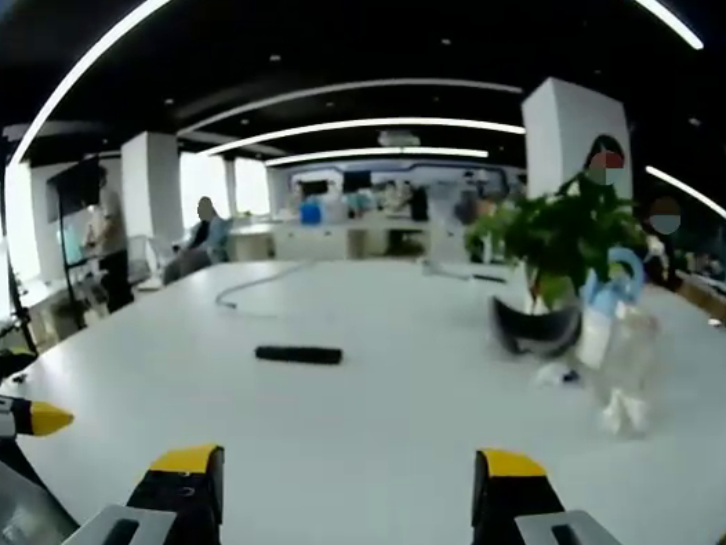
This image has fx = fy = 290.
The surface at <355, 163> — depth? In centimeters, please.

Its depth is about 529.7cm.

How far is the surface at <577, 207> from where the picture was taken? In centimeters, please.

The surface at <577, 207> sits about 40.2cm away.

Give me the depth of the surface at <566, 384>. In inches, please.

13.3in.

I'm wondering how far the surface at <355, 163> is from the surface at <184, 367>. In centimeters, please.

Around 537.2cm, point to point.

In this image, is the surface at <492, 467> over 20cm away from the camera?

No

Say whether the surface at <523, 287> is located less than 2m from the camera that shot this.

Yes

